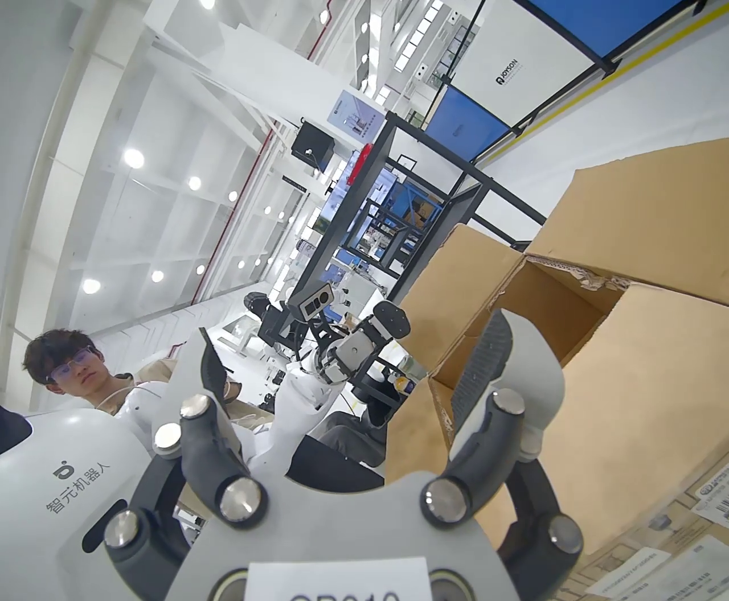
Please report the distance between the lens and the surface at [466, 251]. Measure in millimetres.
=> 445 mm
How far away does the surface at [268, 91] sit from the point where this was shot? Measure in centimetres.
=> 323.5 cm
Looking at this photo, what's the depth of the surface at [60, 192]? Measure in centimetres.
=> 287.3 cm
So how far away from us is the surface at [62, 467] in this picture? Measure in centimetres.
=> 29.3 cm
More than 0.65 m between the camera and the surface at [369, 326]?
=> no
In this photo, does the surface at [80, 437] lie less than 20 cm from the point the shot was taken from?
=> no
